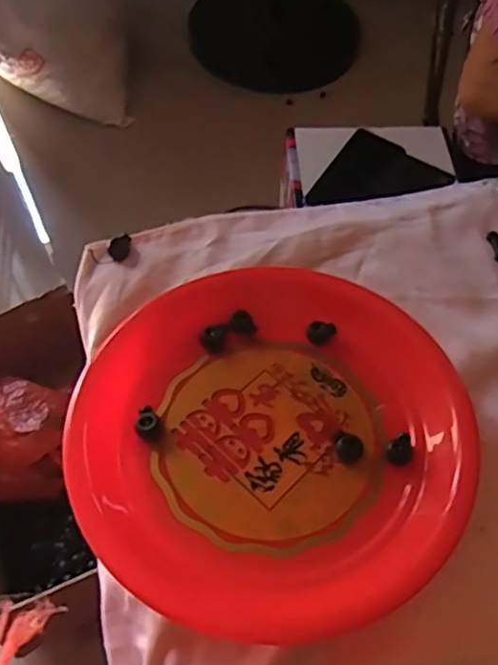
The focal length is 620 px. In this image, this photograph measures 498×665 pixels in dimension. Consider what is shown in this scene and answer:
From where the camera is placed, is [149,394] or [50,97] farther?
[50,97]

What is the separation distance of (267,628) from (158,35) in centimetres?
118.9

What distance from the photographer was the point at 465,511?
0.367m

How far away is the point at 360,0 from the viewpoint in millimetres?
1478

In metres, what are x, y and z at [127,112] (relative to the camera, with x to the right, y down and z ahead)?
(-0.249, -0.453, 1.283)

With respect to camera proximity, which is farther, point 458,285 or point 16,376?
point 16,376

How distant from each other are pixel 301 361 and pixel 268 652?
7.57 inches

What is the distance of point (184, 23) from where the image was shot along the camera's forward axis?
1.330 metres

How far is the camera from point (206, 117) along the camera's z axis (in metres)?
1.326

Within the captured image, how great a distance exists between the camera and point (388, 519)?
38.7cm

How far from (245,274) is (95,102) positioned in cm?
92.9

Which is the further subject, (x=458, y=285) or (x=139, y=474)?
(x=458, y=285)

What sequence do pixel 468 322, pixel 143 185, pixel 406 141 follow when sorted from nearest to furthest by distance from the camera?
pixel 468 322 → pixel 406 141 → pixel 143 185

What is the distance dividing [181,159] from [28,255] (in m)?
0.662

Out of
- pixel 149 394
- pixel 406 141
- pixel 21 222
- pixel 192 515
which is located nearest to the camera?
pixel 192 515

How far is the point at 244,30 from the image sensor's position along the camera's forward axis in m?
1.424

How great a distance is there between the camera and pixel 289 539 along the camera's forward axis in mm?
381

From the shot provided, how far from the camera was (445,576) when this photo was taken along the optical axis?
39.4cm

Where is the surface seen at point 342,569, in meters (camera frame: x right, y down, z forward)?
(0.056, 0.141, 0.366)

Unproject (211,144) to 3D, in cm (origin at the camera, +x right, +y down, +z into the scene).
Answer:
(-8.1, -41.4, 135.8)

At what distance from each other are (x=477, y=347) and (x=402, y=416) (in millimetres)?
104

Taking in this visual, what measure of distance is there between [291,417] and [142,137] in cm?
103.7

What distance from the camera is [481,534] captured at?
406mm
